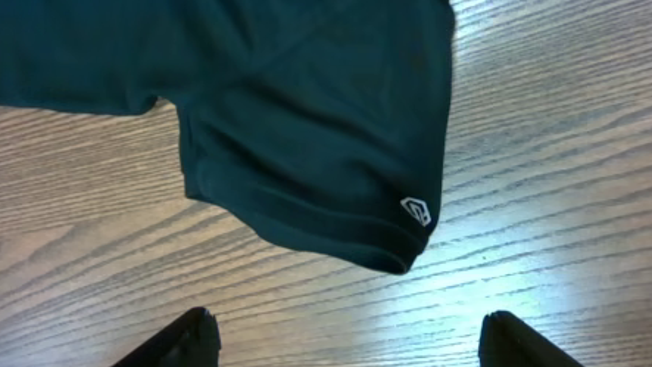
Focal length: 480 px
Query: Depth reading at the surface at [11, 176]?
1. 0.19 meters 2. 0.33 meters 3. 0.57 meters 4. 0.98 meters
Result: 2. 0.33 meters
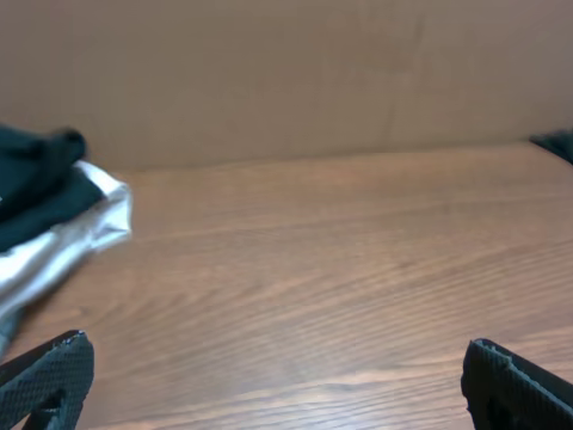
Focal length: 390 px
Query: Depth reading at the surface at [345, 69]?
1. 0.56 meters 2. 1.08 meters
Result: 1. 0.56 meters
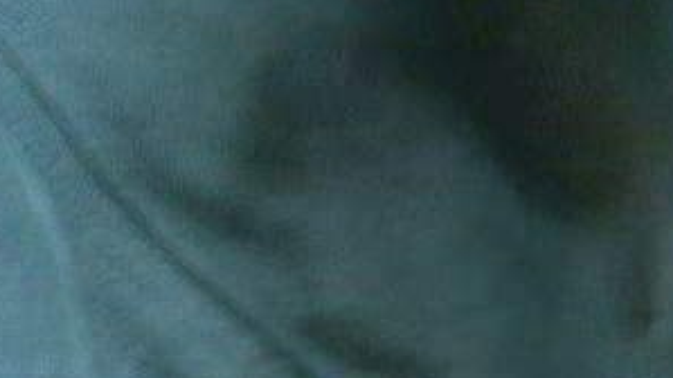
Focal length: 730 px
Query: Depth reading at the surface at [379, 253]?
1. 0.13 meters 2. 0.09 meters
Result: 1. 0.13 meters
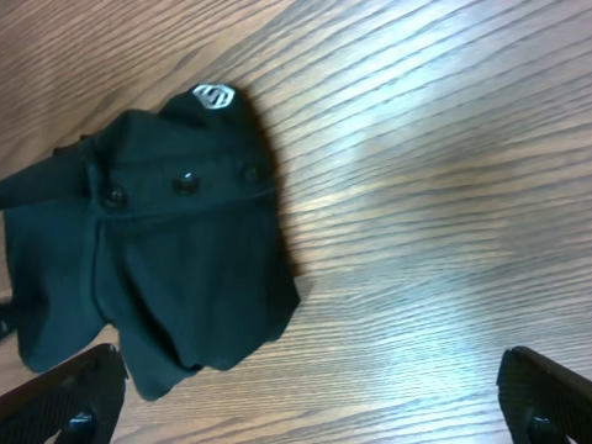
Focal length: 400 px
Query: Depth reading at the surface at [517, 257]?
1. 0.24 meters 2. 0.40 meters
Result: 1. 0.24 meters
